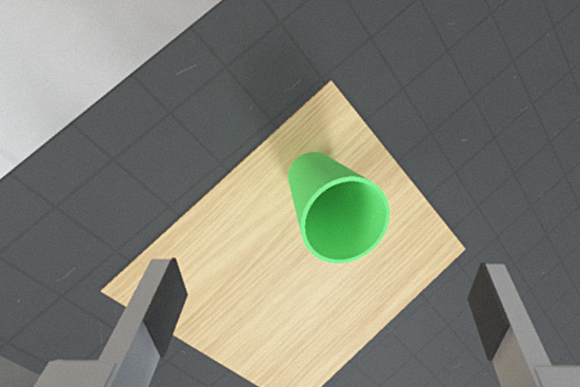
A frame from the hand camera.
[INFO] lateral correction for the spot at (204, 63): left
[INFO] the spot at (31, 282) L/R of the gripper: left
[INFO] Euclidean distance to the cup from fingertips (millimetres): 190
